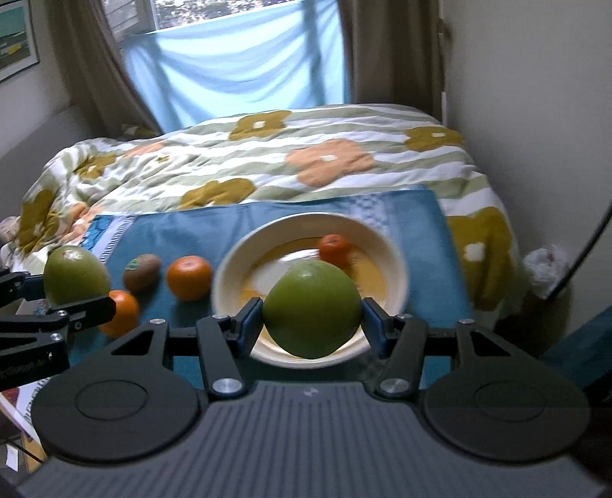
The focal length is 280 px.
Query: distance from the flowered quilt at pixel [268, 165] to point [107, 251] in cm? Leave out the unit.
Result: 61.8
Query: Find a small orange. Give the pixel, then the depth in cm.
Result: [335, 249], 32.3 cm
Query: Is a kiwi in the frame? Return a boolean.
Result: True
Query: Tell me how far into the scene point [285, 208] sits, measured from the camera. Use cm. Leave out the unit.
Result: 44.8
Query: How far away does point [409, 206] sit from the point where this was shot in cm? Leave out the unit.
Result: 40.4
